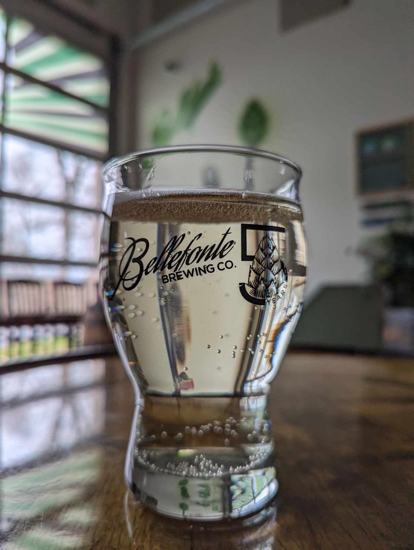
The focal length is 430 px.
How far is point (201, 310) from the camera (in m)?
0.247
